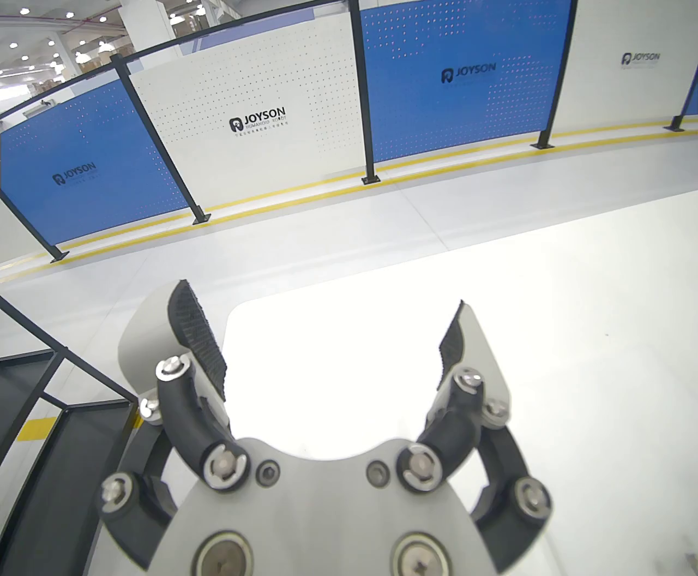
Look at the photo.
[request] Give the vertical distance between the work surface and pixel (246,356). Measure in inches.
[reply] 0.0
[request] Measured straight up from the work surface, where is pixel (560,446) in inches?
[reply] 0.0
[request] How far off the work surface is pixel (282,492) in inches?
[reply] 8.3
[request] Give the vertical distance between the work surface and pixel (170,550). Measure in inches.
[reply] 8.5
